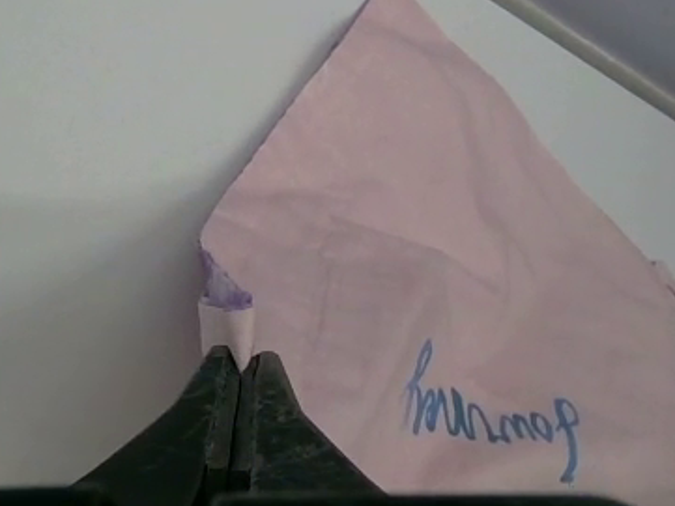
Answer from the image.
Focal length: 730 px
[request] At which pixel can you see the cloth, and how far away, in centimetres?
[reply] x=477, y=314, 40.3 cm
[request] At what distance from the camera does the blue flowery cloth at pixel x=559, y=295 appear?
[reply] This image doesn't seem to have a blue flowery cloth in it.
